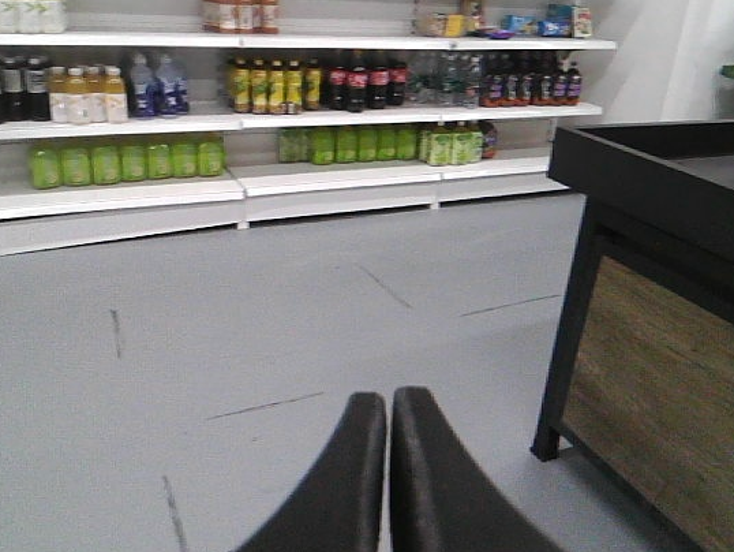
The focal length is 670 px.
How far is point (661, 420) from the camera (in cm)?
122.6
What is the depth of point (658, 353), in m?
1.212
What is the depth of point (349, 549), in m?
0.071
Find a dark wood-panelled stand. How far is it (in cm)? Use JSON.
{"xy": [695, 376], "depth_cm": 114.9}
